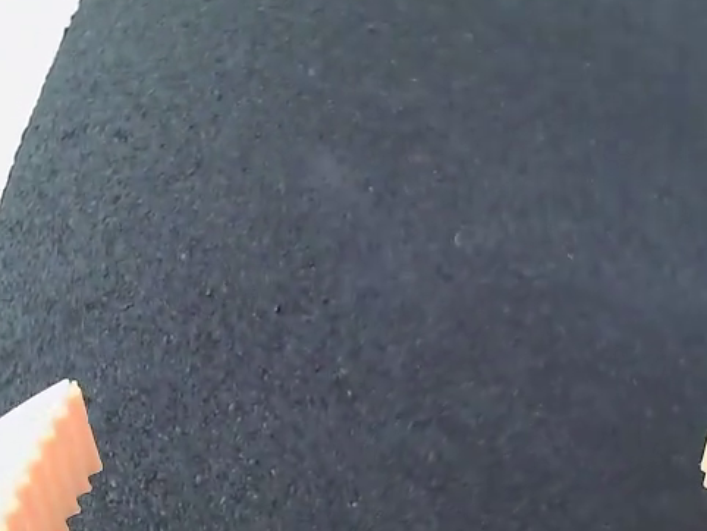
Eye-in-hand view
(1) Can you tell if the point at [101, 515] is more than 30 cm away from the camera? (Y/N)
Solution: N
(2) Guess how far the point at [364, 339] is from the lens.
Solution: The point at [364, 339] sits 25.6 cm from the camera.
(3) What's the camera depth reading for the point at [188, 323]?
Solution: The picture puts the point at [188, 323] at a depth of 25.5 cm.
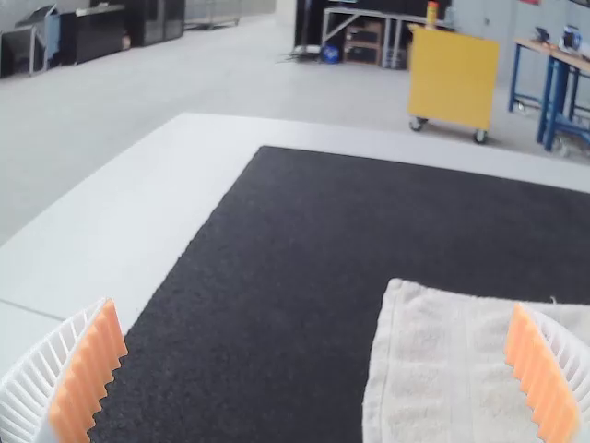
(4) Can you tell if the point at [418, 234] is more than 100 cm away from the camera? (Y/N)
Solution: N
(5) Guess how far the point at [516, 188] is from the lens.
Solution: The point at [516, 188] sits 82.2 cm from the camera.
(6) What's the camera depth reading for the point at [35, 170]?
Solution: The picture puts the point at [35, 170] at a depth of 260.9 cm.
